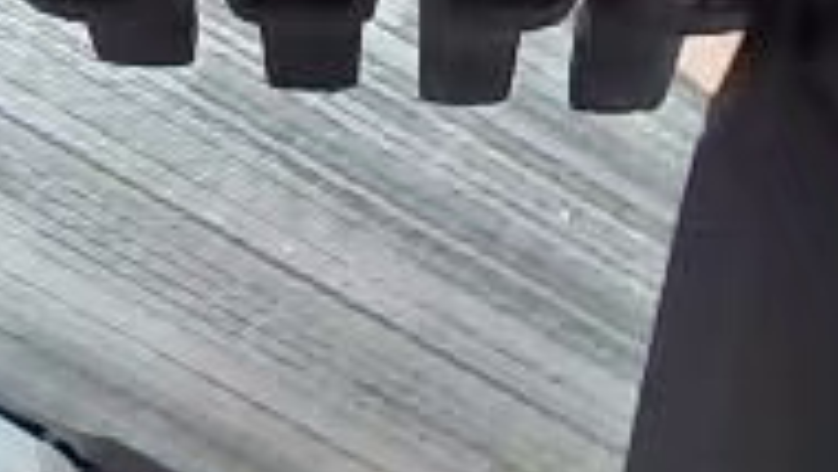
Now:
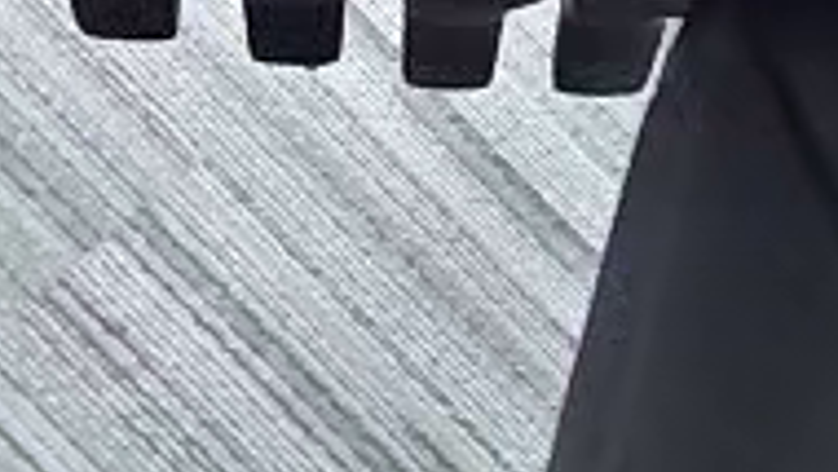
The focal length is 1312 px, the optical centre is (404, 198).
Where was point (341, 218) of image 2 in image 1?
out of view
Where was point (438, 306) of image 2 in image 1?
out of view
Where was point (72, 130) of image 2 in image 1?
out of view
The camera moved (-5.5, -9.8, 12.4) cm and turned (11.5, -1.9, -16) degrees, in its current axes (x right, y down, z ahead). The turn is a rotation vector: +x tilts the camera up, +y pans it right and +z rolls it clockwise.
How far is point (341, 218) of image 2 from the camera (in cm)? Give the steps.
Match in image 1: out of view, so can't triangulate
Depth by eye ≈ 57.6 cm
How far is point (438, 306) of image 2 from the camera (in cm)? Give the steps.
Match in image 1: out of view, so can't triangulate
Depth by eye ≈ 57.6 cm
